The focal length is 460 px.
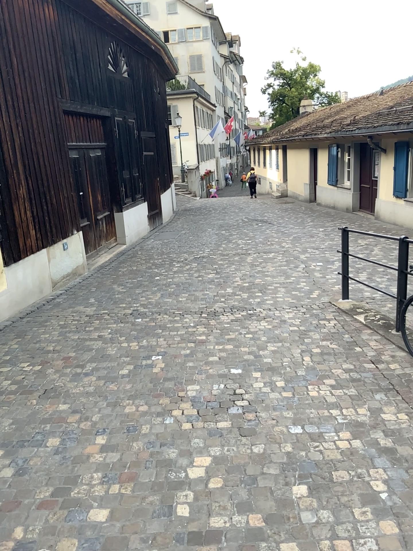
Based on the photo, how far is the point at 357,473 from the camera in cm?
252

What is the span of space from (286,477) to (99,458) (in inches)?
44.6

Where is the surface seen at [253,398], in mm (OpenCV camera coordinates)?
(366, 975, 3475)

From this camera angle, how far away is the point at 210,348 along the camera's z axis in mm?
4531

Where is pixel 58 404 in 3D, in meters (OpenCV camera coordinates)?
(-1.14, 1.04, 3.54)

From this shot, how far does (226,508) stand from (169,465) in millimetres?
502

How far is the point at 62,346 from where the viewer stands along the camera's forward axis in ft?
15.8

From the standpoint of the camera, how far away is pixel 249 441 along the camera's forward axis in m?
2.90

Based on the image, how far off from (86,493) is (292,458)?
118 centimetres

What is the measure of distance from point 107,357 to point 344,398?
225 cm

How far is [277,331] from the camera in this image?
4.90m

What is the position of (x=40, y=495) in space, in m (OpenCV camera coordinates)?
(-0.89, 1.22, 2.48)

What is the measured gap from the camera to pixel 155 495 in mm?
2438

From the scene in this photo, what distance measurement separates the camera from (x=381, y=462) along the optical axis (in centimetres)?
260

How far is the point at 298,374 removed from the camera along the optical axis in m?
3.84

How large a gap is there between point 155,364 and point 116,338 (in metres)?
0.92

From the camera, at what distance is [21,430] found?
3.19 metres
